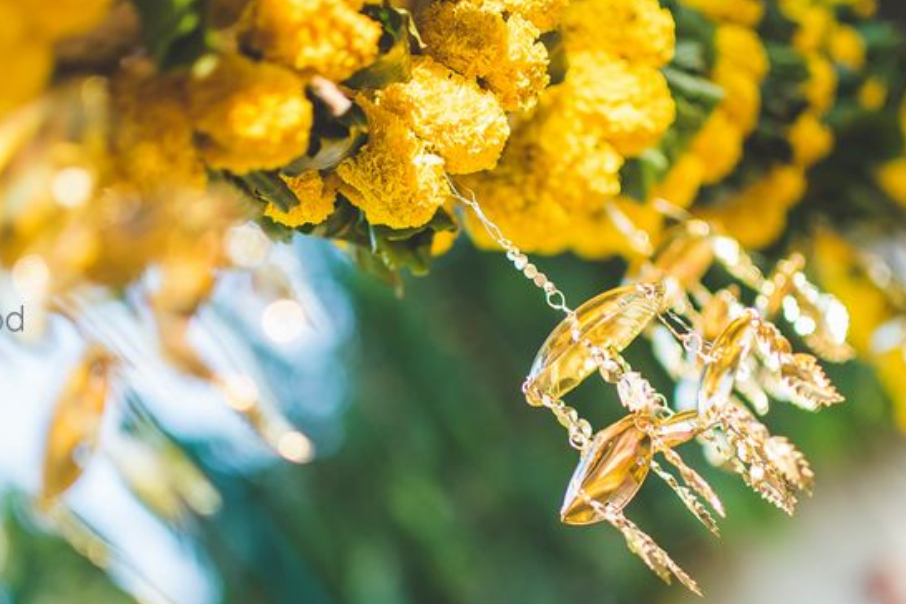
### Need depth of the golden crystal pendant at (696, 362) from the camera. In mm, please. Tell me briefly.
Roughly 433 mm from the viewpoint.

